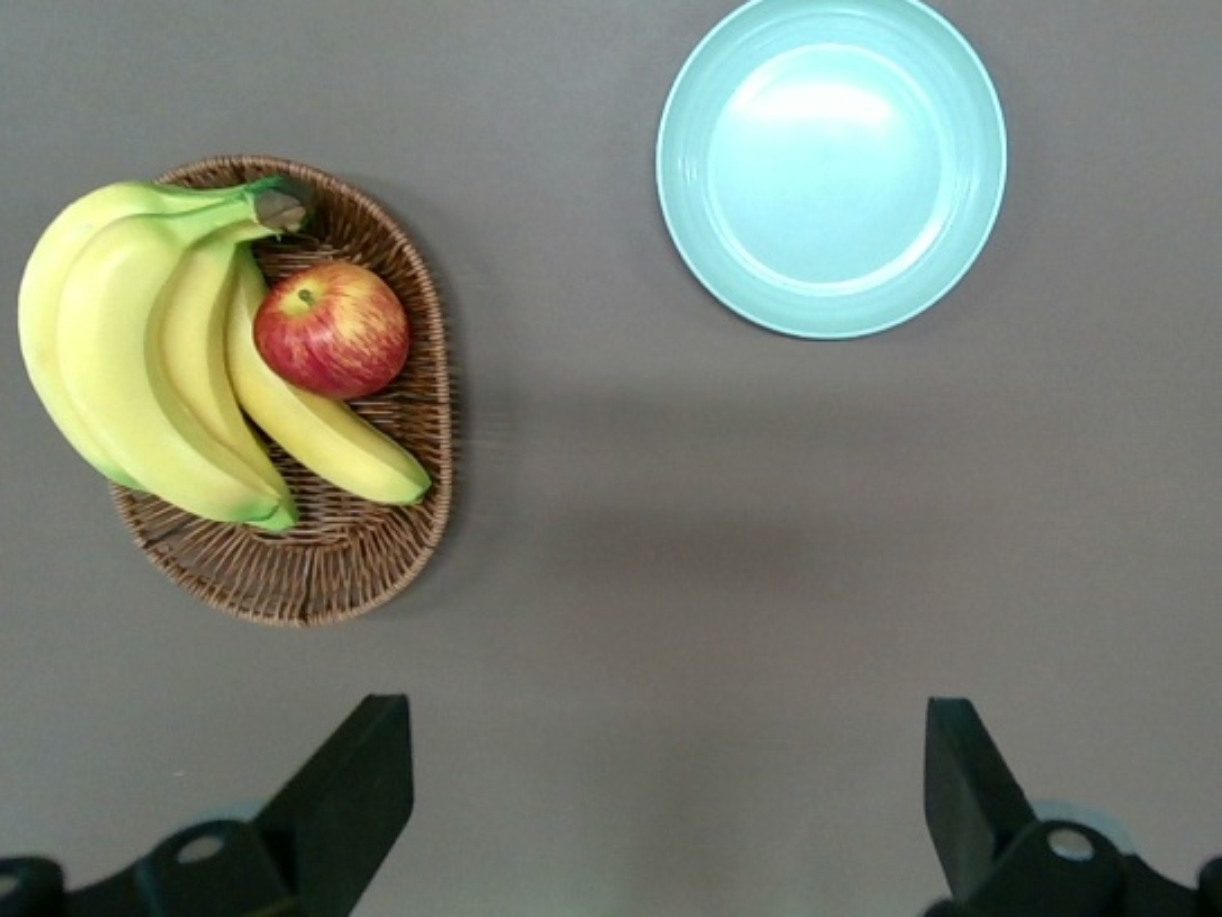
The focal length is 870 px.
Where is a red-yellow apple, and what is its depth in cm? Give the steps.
Pixel: (331, 327)
Endpoints: (283, 278), (387, 383)
Size in pixels = √((387 − 283)² + (383 − 278)²) = 148 px
True size ≈ 7.8 cm
Depth = focal length × true size ÷ size in pixels = 870 × 7.8 ÷ 148 = 45.9 cm
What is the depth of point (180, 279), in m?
0.436
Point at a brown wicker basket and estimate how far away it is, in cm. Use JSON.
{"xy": [351, 551], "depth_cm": 54.3}
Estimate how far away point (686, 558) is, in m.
0.558
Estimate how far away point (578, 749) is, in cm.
58.4
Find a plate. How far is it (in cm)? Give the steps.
Pixel: (832, 158)
Endpoints: (657, 159), (1005, 159)
Size in pixels = 1005 − 657 = 348 px
True size ≈ 19.7 cm
Depth = focal length × true size ÷ size in pixels = 870 × 19.7 ÷ 348 = 49.2 cm
